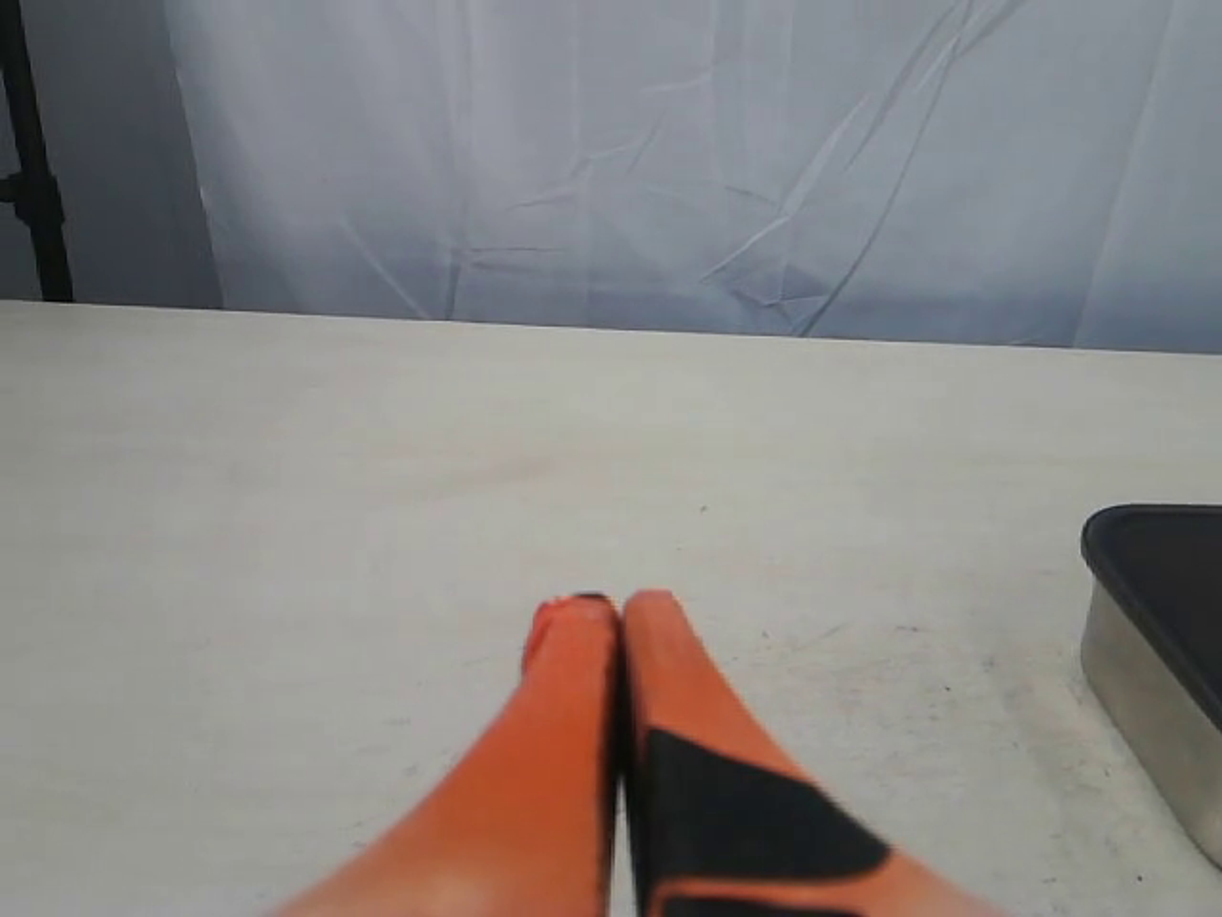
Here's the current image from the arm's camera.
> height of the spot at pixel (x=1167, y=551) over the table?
It's 6.7 centimetres up.
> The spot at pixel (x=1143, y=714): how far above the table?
Its height is 2.3 centimetres.
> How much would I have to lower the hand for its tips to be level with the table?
The tips are 19.1 centimetres up.
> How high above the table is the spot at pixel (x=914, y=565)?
Its height is 0.0 centimetres.
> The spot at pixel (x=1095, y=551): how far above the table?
Its height is 6.5 centimetres.
